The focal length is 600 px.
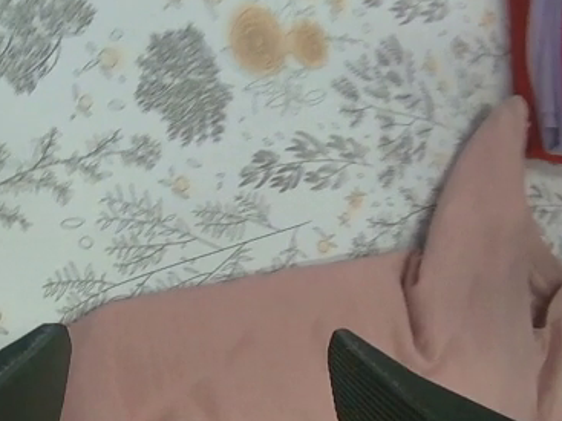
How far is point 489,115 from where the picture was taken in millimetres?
499

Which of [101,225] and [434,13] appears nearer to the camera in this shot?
[101,225]

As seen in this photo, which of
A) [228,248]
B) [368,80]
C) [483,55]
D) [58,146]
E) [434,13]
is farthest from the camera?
[483,55]

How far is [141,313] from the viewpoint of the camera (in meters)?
0.292

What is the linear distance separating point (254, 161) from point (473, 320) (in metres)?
0.217

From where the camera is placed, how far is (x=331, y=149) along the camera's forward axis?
1.276 feet

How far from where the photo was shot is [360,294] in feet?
1.301

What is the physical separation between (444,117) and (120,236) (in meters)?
0.280

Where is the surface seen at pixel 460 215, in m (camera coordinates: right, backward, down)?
(0.128, -0.458, 0.005)

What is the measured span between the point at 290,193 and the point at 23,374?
10.48 inches

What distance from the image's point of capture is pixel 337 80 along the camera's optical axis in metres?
0.397

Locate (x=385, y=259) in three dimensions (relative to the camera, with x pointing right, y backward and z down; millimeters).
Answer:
(68, -413, 34)

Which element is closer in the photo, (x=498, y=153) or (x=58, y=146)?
(x=58, y=146)

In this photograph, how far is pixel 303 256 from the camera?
368mm

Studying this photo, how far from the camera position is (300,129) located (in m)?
0.374

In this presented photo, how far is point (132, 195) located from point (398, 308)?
0.205 meters

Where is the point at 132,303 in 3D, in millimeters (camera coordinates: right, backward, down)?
(-73, -289, 46)

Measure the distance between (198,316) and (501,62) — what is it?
1.152ft

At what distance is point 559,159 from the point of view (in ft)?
1.854

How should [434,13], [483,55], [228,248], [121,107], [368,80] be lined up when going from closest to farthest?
[121,107] < [228,248] < [368,80] < [434,13] < [483,55]

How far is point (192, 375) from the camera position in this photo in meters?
0.309

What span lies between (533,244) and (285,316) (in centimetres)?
26.9

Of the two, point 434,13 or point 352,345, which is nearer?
point 352,345
